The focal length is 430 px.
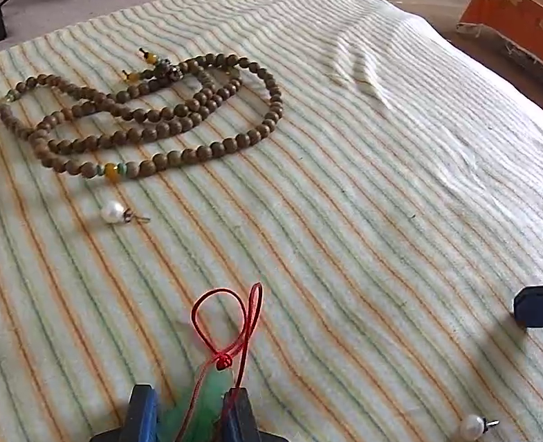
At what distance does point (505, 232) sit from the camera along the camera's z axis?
189mm

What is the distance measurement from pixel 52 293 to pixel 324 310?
0.093 metres

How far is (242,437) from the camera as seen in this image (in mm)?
89

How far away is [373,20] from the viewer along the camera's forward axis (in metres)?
0.335

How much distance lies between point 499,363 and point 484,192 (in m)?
0.097

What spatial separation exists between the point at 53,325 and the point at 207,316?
50 millimetres

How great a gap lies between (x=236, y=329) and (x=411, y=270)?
0.075 m

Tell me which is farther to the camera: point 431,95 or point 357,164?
point 431,95

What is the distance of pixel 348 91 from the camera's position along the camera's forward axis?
24.3 centimetres

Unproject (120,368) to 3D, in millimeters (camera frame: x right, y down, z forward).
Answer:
(-44, 43, 115)

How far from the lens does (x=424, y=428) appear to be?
0.121m

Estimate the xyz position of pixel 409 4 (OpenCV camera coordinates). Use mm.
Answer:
(614, -918, 1577)

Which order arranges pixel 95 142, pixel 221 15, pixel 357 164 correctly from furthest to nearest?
1. pixel 221 15
2. pixel 357 164
3. pixel 95 142

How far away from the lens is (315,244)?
163mm

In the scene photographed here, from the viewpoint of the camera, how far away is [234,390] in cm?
11.0

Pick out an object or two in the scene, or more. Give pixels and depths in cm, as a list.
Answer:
- striped blanket (391, 201): 18.7 cm

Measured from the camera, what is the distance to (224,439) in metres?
0.096

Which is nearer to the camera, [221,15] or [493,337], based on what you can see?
[493,337]
